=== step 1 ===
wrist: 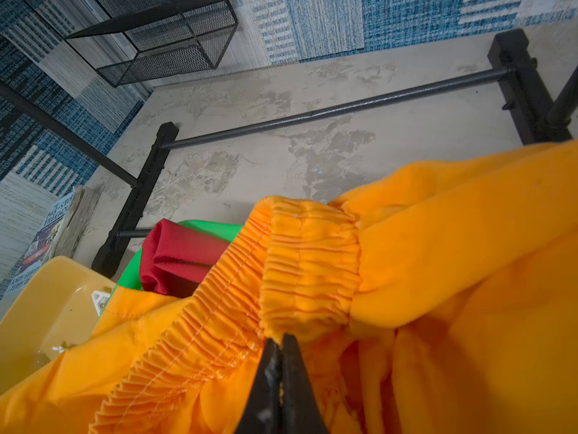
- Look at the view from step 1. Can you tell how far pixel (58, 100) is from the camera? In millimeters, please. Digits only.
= 558
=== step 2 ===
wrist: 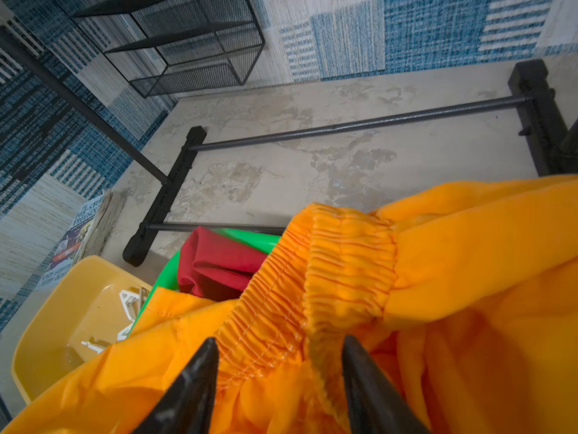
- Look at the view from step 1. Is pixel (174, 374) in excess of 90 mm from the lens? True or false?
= True.
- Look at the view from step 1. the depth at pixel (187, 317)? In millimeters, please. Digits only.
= 119
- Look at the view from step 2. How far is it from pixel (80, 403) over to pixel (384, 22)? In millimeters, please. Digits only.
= 595
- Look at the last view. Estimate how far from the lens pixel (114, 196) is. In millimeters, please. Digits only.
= 524
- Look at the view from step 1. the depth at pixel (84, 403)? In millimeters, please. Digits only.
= 162
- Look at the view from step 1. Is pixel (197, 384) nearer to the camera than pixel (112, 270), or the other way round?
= pixel (197, 384)
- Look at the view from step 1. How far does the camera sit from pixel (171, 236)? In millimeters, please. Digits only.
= 216
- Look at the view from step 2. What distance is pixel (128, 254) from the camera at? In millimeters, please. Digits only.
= 409
